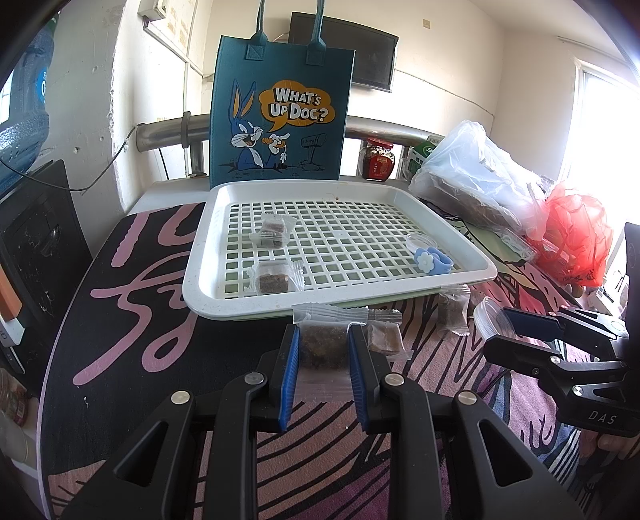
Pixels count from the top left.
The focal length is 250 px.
Prompt: Camera distance of the spot at pixel (192, 281)?
Response: 0.162 meters from the camera.

Prompt: Which is at a greater distance from the camera, the spot at pixel (442, 320) or the spot at pixel (382, 101)?
Response: The spot at pixel (382, 101), it's more distant.

Prompt: Camera distance of the spot at pixel (238, 90)?
Response: Estimated at 0.324 meters.

Prompt: Which is further off, the spot at pixel (205, 167) or the spot at pixel (386, 273)?
Response: The spot at pixel (205, 167) sits farther back.

Prompt: What's the depth of the spot at pixel (237, 294) in this frame?
Response: Its depth is about 0.192 meters.

Prompt: How far is the spot at pixel (192, 281) away from the spot at pixel (382, 101)?
Response: roughly 1.815 meters

